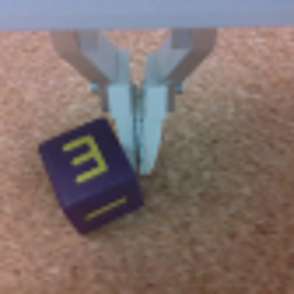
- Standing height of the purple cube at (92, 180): 4.4cm
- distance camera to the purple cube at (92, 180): 14.8cm
